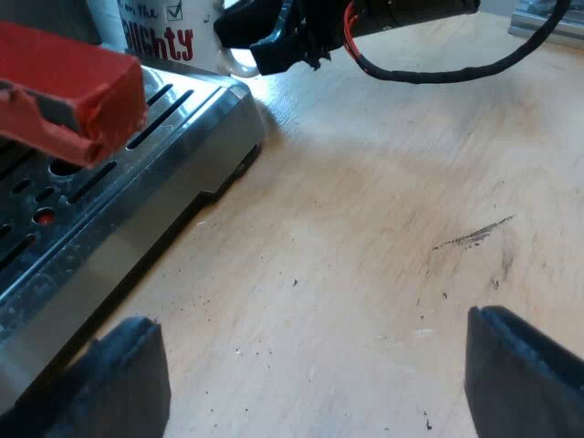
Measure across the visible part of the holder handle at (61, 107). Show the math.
Physical size ~ 2.4 cm
Edge pixels: (48, 154), (80, 42)
Apparent size = sqrt((80 - 48)**2 + (154 - 42)**2) = 116 px
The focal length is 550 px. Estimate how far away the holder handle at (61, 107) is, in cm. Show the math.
Depth = focal length * physical size / apparent size = 550 * 2.4 / 116 = 11.4 cm
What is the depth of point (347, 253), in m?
0.335
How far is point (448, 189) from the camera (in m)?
0.374
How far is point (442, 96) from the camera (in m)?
0.454
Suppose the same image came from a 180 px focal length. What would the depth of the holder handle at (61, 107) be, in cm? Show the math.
Depth = focal length * physical size / apparent size = 180 * 2.4 / 116 = 3.7 cm
